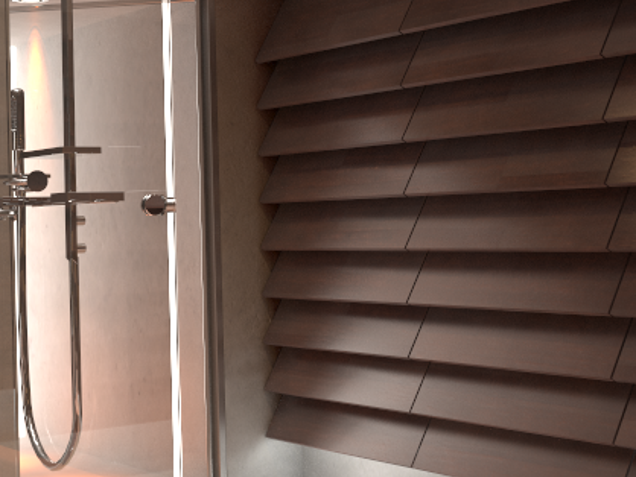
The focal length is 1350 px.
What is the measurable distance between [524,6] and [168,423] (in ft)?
6.42

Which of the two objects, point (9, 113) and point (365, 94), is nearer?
point (9, 113)

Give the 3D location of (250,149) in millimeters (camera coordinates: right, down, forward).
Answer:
(-268, -360, 5498)

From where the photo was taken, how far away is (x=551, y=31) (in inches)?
162

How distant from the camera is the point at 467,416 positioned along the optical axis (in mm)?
4442

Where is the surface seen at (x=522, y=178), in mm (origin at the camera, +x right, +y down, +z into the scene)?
(641, -188, 4189)

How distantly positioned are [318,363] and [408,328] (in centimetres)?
63

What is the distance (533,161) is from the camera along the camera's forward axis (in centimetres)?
419

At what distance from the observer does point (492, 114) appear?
432 cm

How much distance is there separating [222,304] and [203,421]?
47cm

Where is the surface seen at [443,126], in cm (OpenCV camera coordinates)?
(42, -38, 452)

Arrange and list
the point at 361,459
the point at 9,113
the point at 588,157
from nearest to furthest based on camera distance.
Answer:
the point at 9,113 < the point at 588,157 < the point at 361,459

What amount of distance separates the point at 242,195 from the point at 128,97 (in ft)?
8.88

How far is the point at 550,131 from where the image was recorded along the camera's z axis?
4197 millimetres

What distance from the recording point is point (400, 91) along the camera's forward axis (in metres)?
4.85

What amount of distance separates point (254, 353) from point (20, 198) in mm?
2918

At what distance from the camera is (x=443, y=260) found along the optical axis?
183 inches

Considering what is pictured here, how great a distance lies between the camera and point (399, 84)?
469 centimetres

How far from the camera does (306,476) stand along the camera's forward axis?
5.61 m

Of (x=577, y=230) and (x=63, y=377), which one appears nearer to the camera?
(x=63, y=377)

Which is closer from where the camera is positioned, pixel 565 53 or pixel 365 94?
pixel 565 53

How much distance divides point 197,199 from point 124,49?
268 centimetres

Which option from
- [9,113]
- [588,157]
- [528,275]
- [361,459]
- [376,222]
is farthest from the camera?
[361,459]
